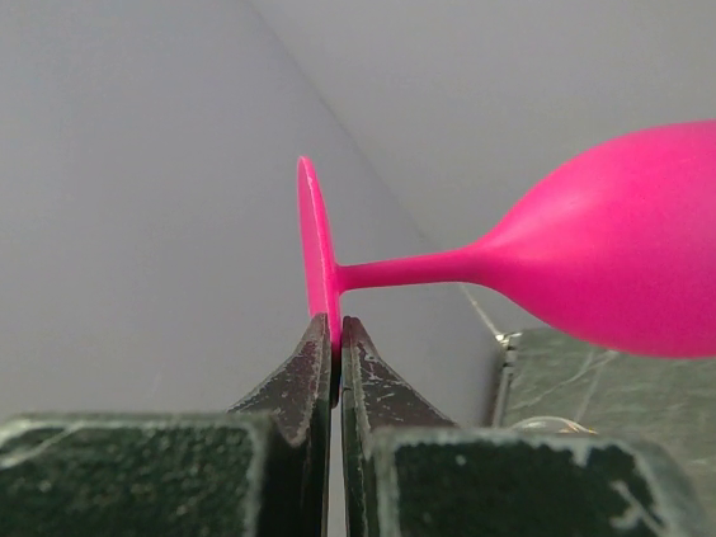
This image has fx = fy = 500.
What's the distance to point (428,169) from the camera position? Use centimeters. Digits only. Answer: 59.0
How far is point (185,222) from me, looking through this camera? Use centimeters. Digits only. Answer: 39.9
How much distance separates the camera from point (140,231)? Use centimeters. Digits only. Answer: 36.9
